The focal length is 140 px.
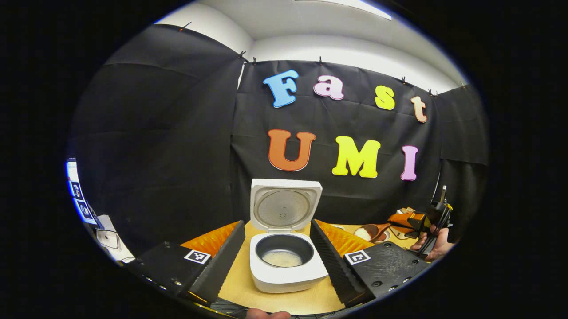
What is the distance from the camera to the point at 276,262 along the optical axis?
1.282 ft

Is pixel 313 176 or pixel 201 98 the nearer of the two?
pixel 201 98

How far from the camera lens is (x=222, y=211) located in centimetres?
90.3

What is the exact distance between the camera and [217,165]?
84.3 centimetres

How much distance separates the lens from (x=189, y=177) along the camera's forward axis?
0.67 metres

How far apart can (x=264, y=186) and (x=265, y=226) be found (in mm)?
210

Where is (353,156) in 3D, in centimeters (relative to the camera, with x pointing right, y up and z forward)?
(47.0, 4.0, 86.4)

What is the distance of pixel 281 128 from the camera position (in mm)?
918

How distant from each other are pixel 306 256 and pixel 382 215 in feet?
2.58

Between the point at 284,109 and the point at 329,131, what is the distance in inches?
13.66

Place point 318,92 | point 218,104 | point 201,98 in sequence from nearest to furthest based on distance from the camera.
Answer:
1. point 201,98
2. point 218,104
3. point 318,92

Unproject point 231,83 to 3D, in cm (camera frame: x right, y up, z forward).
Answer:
(-35.8, 61.6, 80.0)

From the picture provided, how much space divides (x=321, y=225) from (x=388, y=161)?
96.5cm

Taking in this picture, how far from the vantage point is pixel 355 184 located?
86.1 cm

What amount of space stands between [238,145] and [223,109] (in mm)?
303

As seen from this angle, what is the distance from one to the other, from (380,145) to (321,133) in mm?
436

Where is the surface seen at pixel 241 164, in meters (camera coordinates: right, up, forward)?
(-0.290, -0.021, 0.955)

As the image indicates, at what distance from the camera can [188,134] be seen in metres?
0.63

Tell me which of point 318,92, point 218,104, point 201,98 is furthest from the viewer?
point 318,92

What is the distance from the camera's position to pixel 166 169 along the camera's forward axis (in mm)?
534

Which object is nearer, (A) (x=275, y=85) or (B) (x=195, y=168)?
(B) (x=195, y=168)

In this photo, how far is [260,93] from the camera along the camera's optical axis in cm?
90.3

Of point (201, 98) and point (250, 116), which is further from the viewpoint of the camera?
point (250, 116)
